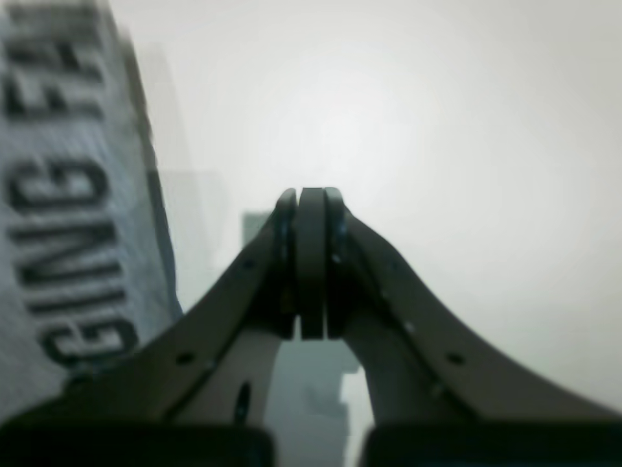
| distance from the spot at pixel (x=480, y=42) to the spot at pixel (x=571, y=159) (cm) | 8.2 |
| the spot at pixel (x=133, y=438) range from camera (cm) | 3.8 |
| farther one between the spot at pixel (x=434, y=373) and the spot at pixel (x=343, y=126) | spot at pixel (x=343, y=126) |
